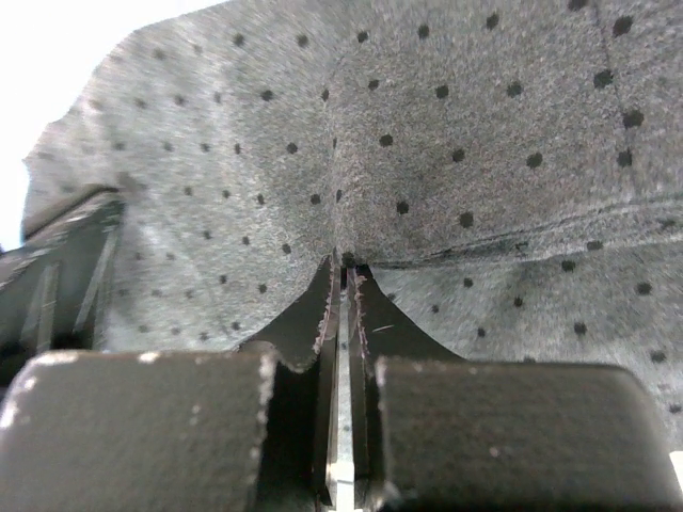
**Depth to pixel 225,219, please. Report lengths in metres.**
about 0.196 metres

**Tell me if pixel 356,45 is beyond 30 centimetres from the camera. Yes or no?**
no

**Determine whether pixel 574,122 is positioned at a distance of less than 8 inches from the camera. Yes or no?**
yes

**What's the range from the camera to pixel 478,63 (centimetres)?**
about 14.1 centimetres

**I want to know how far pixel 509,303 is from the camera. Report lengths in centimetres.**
about 16.3 centimetres

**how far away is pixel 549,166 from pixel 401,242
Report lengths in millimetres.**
about 56 millimetres

